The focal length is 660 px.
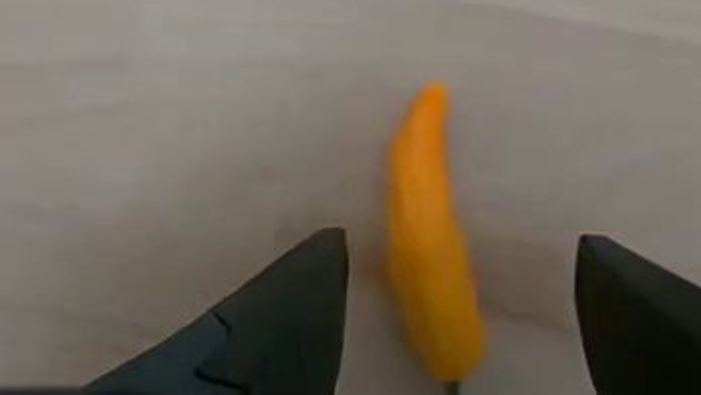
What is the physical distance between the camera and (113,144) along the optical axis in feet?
0.412

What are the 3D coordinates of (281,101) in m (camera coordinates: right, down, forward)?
(-0.013, -0.018, 0.126)

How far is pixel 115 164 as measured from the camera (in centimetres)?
12.6

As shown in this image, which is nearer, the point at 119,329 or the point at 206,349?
the point at 206,349

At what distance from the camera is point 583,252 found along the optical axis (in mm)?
101

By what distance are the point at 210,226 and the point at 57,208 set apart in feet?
0.092

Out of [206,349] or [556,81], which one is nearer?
[206,349]

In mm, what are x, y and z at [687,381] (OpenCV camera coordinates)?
(37, 20, 71)

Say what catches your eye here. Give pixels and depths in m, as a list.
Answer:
- orange pepper (434, 242): 0.118 m
- bench (61, 19): 0.124 m

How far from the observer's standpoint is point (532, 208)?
12.8 cm

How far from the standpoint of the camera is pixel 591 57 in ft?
0.418

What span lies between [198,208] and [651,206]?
3.53 inches

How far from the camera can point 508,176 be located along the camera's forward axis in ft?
0.420

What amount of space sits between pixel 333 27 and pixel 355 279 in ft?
0.160

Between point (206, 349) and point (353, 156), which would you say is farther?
point (353, 156)

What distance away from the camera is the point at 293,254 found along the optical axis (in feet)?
0.315

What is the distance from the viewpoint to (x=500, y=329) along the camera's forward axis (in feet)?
0.424

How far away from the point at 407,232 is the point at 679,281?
0.156 ft
